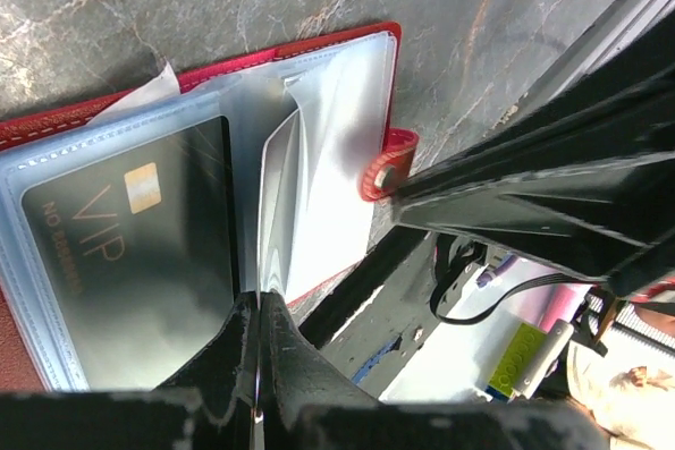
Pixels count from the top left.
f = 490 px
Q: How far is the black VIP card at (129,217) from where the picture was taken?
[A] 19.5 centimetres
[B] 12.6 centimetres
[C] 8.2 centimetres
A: B
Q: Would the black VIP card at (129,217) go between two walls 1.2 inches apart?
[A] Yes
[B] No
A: B
